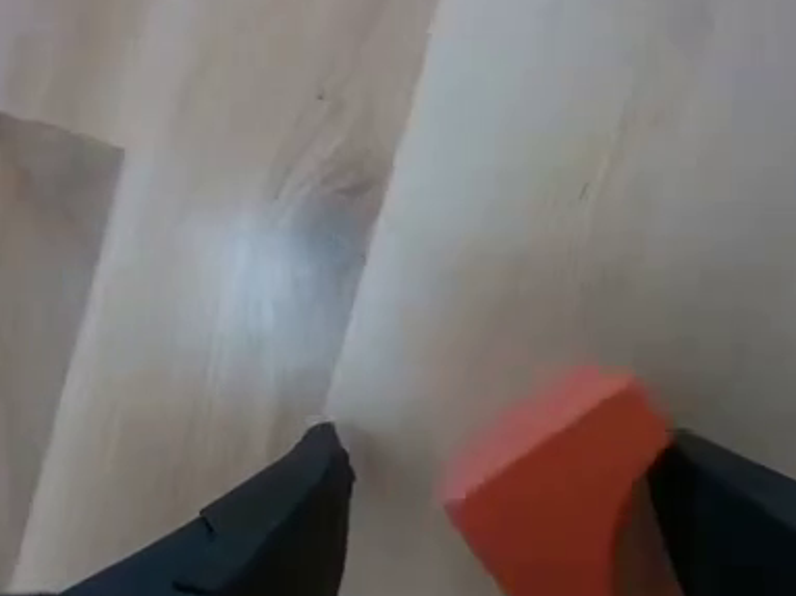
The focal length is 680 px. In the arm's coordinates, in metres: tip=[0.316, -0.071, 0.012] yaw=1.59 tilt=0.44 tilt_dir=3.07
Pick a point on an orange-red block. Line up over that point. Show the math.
Orange-red block: pixel (558, 518)
Where the gripper would land: (500, 464)
Gap right in the picture ≈ 0.006 m
Gap up in the picture ≈ -0.006 m
Picture right, in the arm's axes = (cos(yaw), sin(yaw)) = (cos(1.59), sin(1.59)) = (-0.019, 1.000)
Picture up, in the arm's axes = (-sin(yaw), cos(yaw)) = (-1.000, -0.019)
Move = gap right * picture right + gap up * picture up = 0.006 * (-0.019, 1.000) + (-0.006) * (-1.000, -0.019) = (0.006, 0.006) m
New position = tip + move = (0.316, -0.071) + (0.006, 0.006) = (0.322, -0.065) m
Distance to move = sqrt(0.006^2 + 0.006^2) = 0.008 m
Lined up before moving (within 0.02 m)? 0.008 < 0.02, so yes
